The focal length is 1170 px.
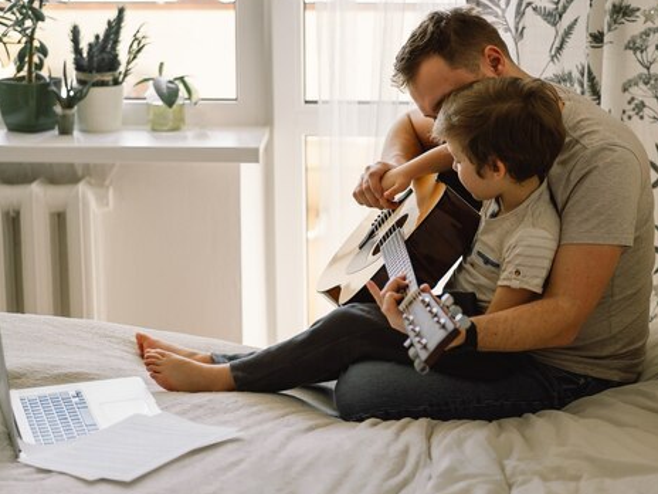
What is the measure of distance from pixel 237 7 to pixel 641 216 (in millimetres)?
1382

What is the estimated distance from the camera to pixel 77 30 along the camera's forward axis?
109 inches

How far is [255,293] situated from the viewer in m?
2.97

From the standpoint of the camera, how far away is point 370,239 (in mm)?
2266

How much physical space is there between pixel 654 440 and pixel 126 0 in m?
1.79

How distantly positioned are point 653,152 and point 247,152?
0.90 meters

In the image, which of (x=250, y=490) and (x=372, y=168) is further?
(x=372, y=168)

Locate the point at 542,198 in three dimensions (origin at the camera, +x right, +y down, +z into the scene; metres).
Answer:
(0.33, -0.07, 1.79)

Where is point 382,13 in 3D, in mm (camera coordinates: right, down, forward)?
(121, -530, 2658)

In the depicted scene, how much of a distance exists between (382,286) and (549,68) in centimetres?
77

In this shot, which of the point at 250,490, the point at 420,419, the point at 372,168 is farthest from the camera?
the point at 372,168

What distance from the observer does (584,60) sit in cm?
253

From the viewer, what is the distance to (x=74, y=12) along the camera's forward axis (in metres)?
2.90

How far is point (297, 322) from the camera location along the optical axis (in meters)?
3.02

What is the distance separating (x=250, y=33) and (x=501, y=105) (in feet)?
4.19

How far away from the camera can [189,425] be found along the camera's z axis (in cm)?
171

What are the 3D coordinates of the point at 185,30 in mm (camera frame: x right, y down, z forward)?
(-357, -537, 2914)

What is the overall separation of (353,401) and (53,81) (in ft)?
4.50

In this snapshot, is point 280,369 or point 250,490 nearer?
point 250,490

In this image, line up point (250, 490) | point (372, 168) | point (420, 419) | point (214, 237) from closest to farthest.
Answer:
point (250, 490)
point (420, 419)
point (372, 168)
point (214, 237)

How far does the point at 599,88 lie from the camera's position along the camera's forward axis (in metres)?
2.51

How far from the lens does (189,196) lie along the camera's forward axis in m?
2.81
